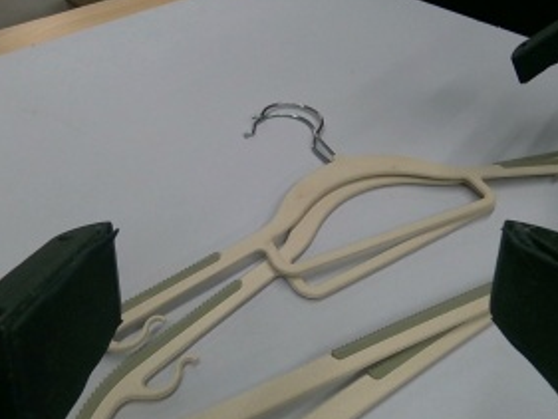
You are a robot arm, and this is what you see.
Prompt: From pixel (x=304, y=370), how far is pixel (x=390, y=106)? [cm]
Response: It comes to 23.9 cm.

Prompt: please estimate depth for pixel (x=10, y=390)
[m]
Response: Approximately 0.059 m.

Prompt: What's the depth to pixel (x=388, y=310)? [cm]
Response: Somewhere near 22.2 cm.

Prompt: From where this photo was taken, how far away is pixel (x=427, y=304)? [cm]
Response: 22.6 cm or so.

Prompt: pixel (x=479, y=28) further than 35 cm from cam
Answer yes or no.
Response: yes

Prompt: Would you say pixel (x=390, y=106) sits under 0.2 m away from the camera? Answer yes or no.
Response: no

